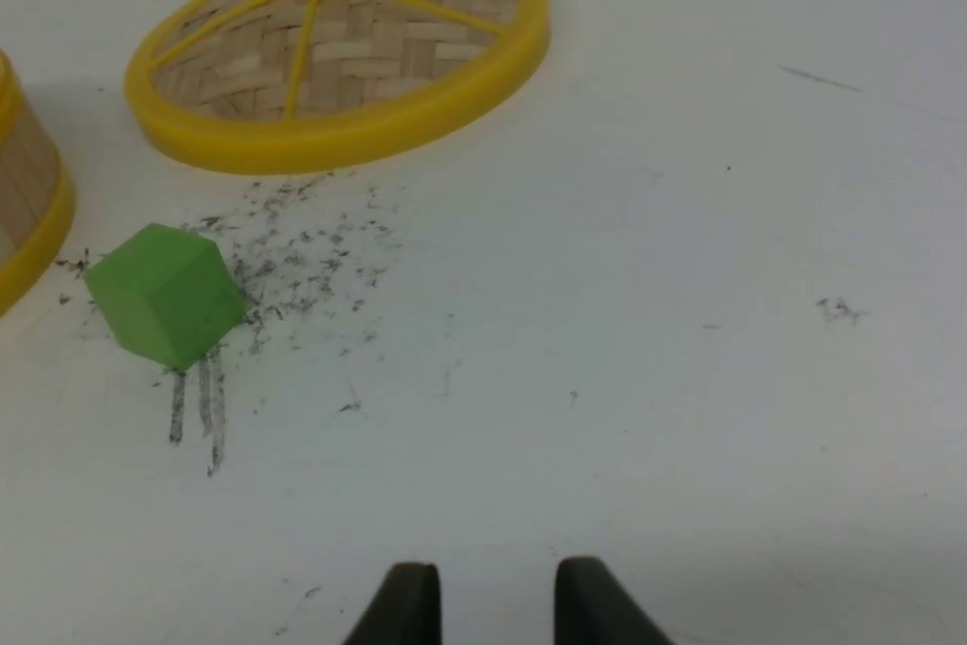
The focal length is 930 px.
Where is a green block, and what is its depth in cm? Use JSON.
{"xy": [162, 287], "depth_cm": 31.2}
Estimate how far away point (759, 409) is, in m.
0.275
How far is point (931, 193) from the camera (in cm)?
33.5
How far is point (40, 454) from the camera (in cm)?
31.1
